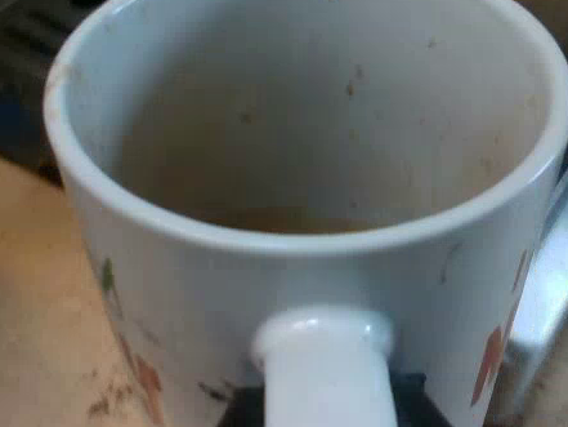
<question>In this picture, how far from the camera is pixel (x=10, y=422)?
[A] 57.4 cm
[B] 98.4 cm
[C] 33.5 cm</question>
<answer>C</answer>
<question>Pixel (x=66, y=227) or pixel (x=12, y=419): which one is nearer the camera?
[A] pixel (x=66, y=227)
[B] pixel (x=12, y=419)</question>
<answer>B</answer>
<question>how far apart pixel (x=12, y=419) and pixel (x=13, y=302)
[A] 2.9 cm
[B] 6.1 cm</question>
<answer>B</answer>
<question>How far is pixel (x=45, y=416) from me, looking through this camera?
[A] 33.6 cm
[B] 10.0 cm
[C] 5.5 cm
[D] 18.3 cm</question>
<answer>A</answer>
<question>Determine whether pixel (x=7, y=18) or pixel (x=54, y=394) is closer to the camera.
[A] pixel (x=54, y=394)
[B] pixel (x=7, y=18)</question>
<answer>A</answer>
